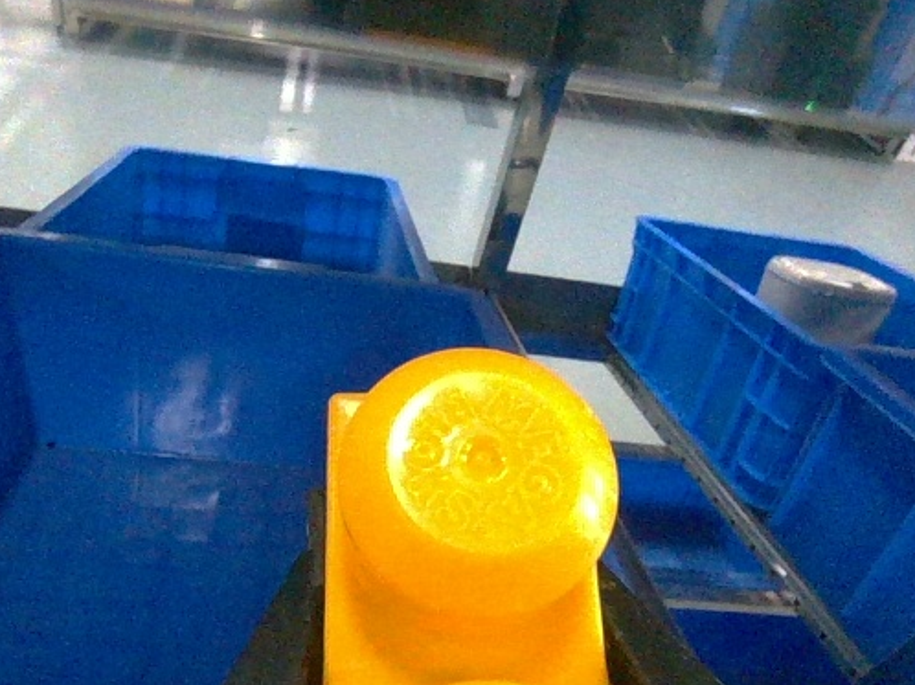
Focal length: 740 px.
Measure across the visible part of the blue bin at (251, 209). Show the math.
Physical span ≈ 33.2 cm
Opposite edges: (73, 187), (416, 230)
Span in the image = √((416 − 73)² + (230 − 187)²) = 346 px
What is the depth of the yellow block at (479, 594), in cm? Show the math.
Physical span ≈ 2.7 cm
Opposite edges: (326, 594), (596, 594)
Span in the image = 596 − 326 = 270 px
Distance = focal length × physical span / span in the image = 740 × 2.7 / 270 = 7.4 cm
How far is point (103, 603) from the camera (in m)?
0.460
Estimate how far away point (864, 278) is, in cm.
89.5
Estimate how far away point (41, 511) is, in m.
0.515
